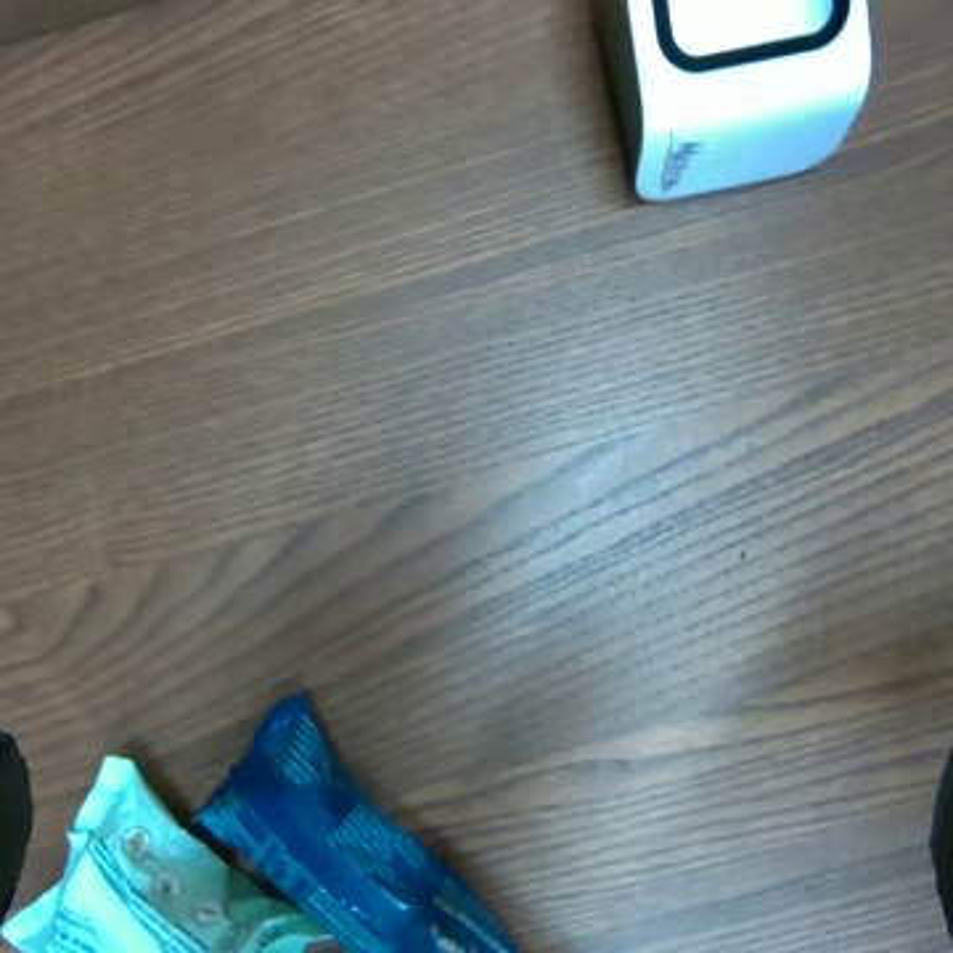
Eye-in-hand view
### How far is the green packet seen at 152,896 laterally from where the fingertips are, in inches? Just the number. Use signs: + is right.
-4.6

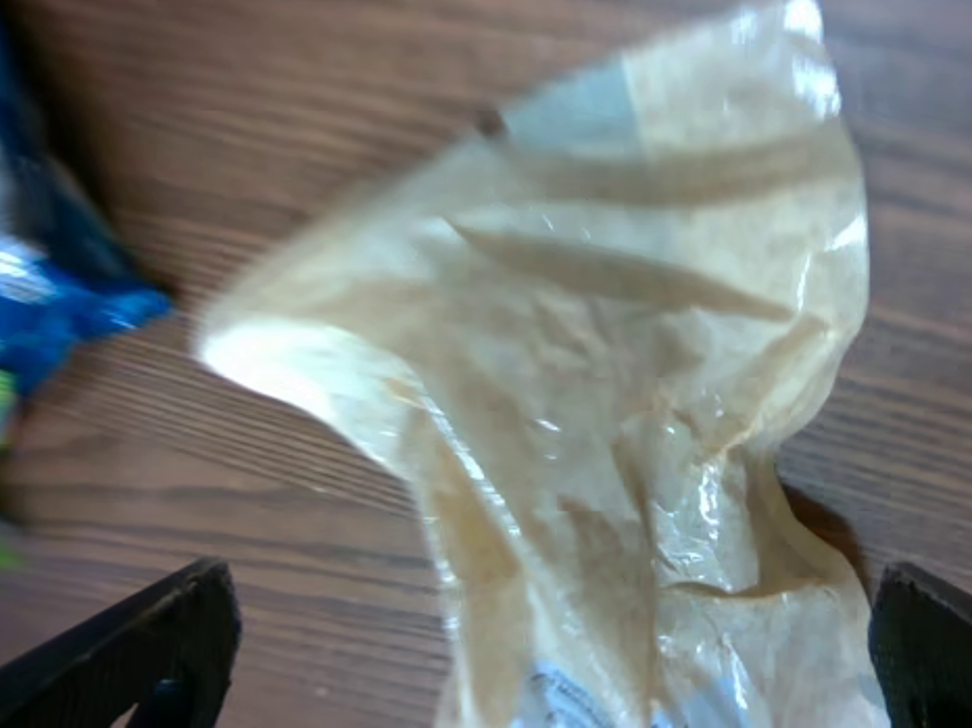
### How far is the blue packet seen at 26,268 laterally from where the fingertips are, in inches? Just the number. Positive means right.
-5.5

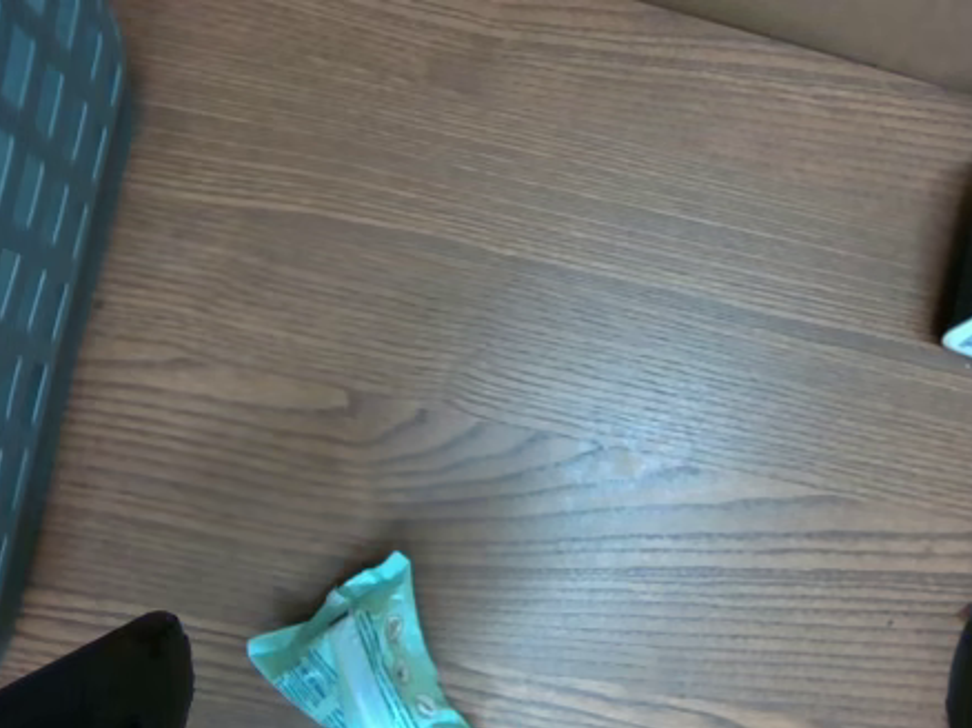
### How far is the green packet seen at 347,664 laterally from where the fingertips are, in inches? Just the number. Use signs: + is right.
-3.6

